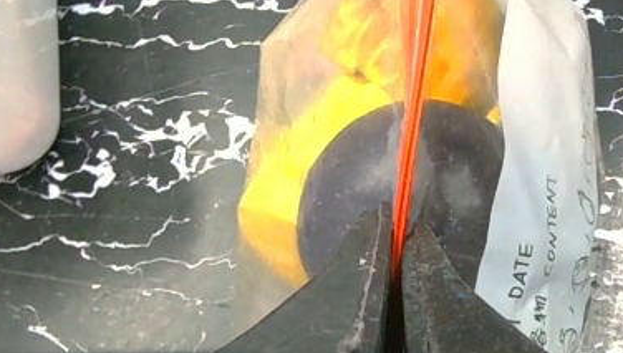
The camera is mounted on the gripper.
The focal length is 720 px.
What distance is there between the zip-top bag at (534, 60) and the surface at (32, 10)?
Answer: The zip-top bag at (534, 60) and the surface at (32, 10) sit about 34.2cm from each other.
Please tell me the depth of the surface at (27, 168) as seen from the camera.
Answer: The estimated depth of the surface at (27, 168) from the camera is 44.4cm.
What depth does the camera see the white write-on panel at (547, 203) at?
Answer: The camera is separated from the white write-on panel at (547, 203) by 15.4cm.
Please report the distance between the lens and the zip-top bag at (534, 60).
Answer: Measured from the camera, the zip-top bag at (534, 60) is 15.9cm away.
Range to the surface at (451, 193)?
Answer: The estimated depth of the surface at (451, 193) from the camera is 14.9cm.
Which is the far one, the surface at (32, 10) or the surface at (516, 7)?
Answer: Between the surface at (32, 10) and the surface at (516, 7), the object deeper in the scene is the surface at (32, 10).
Compute the depth difference, the surface at (128, 62) minus the surface at (565, 88).
Answer: The distance from the camera to the surface at (128, 62) minus the distance to the surface at (565, 88) comes out to 30.1cm.
Estimate how far from the lens the surface at (212, 171) is.
Answer: Measured from the camera, the surface at (212, 171) is 42.1cm away.
